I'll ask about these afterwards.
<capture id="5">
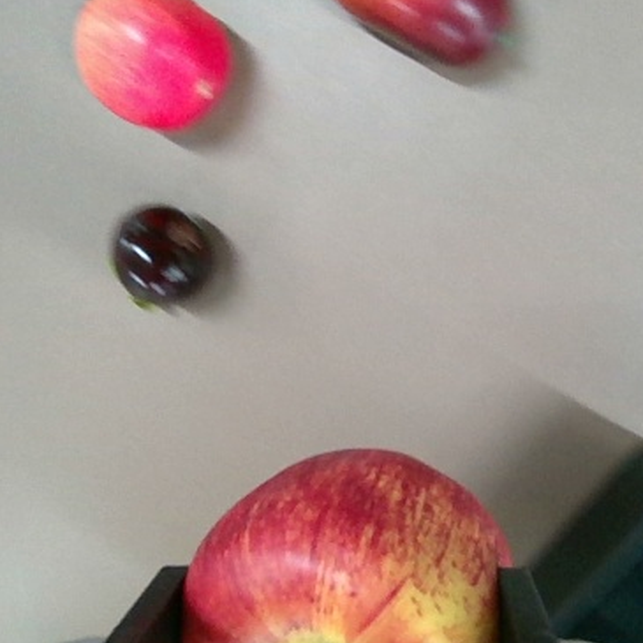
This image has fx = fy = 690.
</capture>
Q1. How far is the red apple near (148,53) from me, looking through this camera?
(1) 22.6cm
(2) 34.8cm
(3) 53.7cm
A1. 2

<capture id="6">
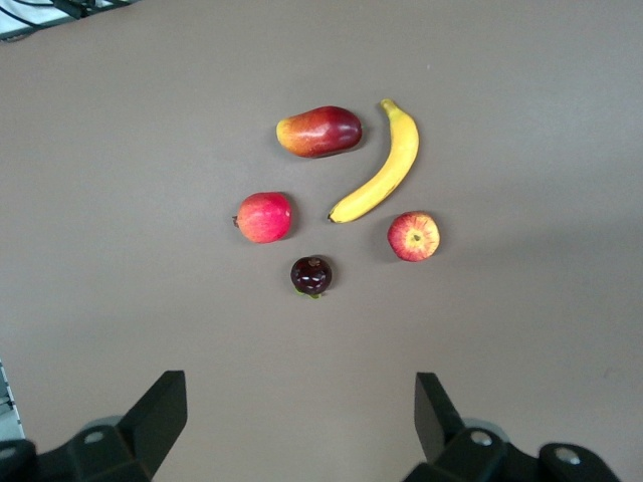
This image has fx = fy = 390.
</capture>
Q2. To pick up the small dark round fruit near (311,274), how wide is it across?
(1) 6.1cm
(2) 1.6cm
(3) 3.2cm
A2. 1

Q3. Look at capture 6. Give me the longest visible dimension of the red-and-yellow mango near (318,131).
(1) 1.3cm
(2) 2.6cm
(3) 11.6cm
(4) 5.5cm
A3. 3

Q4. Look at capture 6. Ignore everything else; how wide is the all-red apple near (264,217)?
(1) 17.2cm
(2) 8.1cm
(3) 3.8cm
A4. 2

